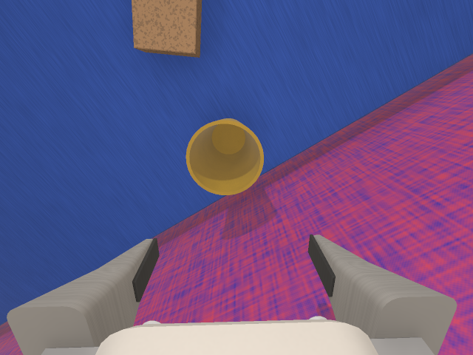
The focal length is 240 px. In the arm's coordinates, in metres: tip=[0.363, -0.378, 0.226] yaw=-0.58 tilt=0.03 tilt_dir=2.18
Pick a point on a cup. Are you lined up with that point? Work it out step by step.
Cup: pixel (225, 157)
Where the gripper would land: (235, 142)
Gap right in the image ≈ -0.013 m
Gap up in the image ≈ -0.017 m
Image right, in the arm's axes = (cos(yaw), sin(yaw)) = (cos(-0.58), sin(-0.58)) = (0.836, -0.548)
Image up, in the arm's axes = (-sin(yaw), cos(yaw)) = (0.548, 0.836)
Move = gap right × image right + gap up × image up = -0.013 × (0.836, -0.548) + (-0.017) × (0.548, 0.836) = (-0.020, -0.007) m
Target = tip + move = (0.363, -0.378) + (-0.020, -0.007) = (0.343, -0.385) m
Length of the move = √((-0.020)² + (-0.007)²) = 0.021 m
Lined up (within 0.02 m)? 0.021 ≥ 0.02, so no
